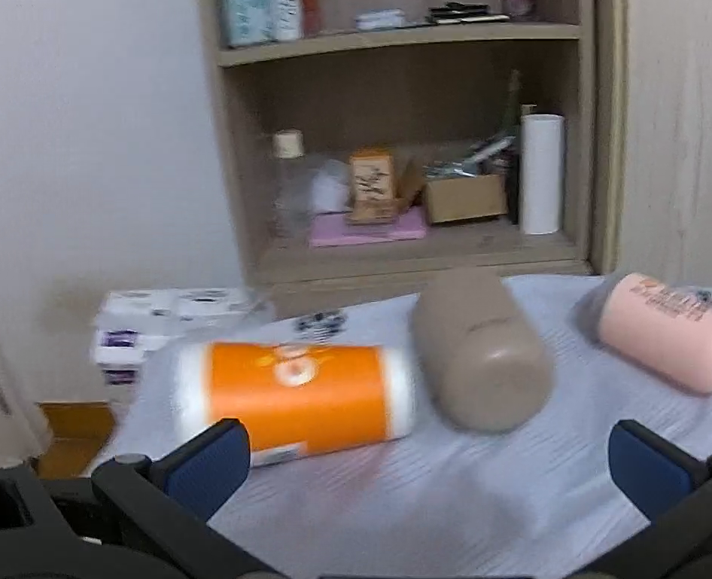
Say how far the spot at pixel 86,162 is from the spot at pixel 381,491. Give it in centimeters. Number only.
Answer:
105.9
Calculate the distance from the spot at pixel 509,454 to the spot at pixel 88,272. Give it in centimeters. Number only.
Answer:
116.0
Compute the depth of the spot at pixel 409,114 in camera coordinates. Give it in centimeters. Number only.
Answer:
94.1
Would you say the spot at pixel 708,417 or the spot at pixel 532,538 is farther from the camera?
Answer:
spot at pixel 708,417
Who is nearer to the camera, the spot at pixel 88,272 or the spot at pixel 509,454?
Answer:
spot at pixel 509,454
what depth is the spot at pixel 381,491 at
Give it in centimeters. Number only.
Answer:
31.1
